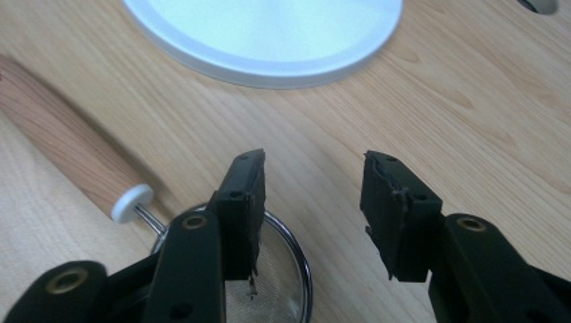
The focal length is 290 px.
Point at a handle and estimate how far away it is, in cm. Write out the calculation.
Pixel: (63, 148)
Edge pixels: (40, 150), (76, 113)
Span in the image = √((76 - 40)² + (150 - 113)²) = 52 px
Real span ≈ 2.4 cm
Distance = focal length × real span / span in the image = 290 × 2.4 / 52 = 13.4 cm
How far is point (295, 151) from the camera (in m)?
0.17
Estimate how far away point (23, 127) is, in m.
0.14
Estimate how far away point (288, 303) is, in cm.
13.9
